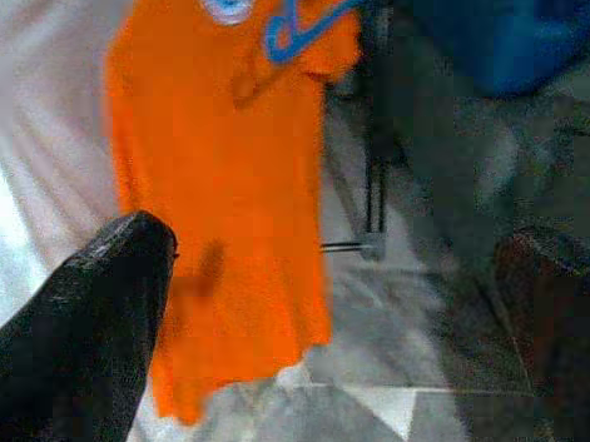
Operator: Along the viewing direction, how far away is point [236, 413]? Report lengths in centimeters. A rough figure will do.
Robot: 89 cm
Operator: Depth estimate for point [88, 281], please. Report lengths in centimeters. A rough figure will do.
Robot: 7 cm
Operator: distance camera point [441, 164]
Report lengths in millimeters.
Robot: 1010 mm
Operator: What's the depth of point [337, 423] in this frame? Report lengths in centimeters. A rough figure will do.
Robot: 87 cm
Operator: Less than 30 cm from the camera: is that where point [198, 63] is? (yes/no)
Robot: no
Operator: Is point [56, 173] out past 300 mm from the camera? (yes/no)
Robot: yes
